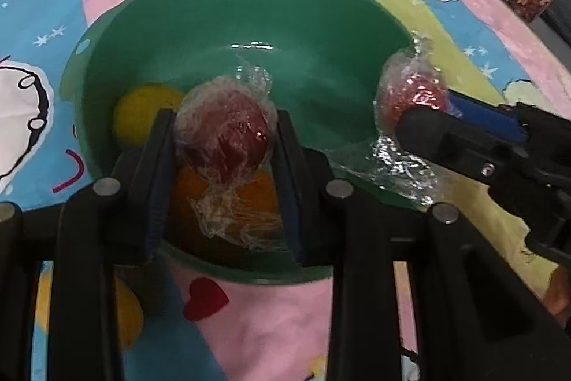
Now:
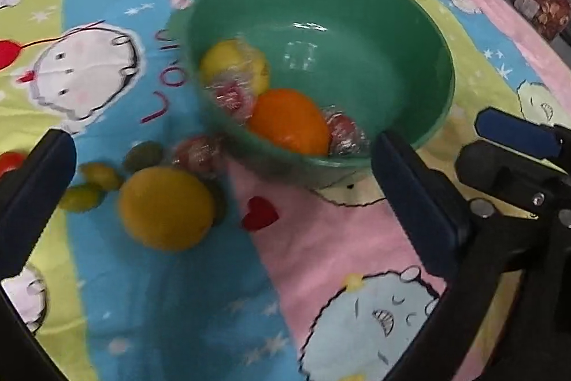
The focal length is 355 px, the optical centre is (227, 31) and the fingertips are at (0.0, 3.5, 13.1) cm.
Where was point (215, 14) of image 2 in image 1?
[129, 46]
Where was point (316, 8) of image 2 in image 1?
[259, 21]
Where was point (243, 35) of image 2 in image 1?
[169, 66]
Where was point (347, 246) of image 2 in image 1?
[312, 327]
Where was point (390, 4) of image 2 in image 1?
[348, 7]
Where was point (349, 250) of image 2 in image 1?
[315, 330]
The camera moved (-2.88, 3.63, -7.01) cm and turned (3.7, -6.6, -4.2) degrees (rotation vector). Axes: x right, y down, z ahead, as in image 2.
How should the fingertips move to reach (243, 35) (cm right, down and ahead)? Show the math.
Match in image 1: (169, 66)
Lens distortion: small
Corrected for the turn = (169, 66) rotated by (-3.7, 6.6, 4.2) degrees = (207, 86)
Disparity in y = 86 - 35 = 51 px
Pixels from centre = 86 - 31 = 55 px
Depth = (focal length * move down - pixels from centre * move ahead) / disparity = (355 * 3.63 - 55 * (-7.01)) / 51 = (1288.65 - (-385.55)) / 51 = 1674.2 / 51 = 32.8 cm
Right of the camera = (x - centre x) * depth / focal length = (243 - 227) * 32.8 / 355 = 1.5 cm
Down from the camera = (y - centre y) * depth / focal length = (35 - 31) * 32.8 / 355 = 0.4 cm
Offset = (right, down, depth) - fingertips = (1.5, 0.4, 32.8) - (0.0, 3.5, 13.1) = (1.5, -3.1, 19.7) cm
Between the fingers? no
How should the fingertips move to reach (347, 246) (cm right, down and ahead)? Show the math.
Match in image 1: (312, 327)
Lens distortion: too large to triangulate
Depth ~ 20.0 cm
Right of the camera ~ 8.1 cm
Down from the camera ~ 14.7 cm
Offset = (right, down, depth) - fingertips = (8.1, 14.7, 20.0) - (0.0, 3.5, 13.1) = (8.1, 11.2, 6.9) cm
Between the fingers? no
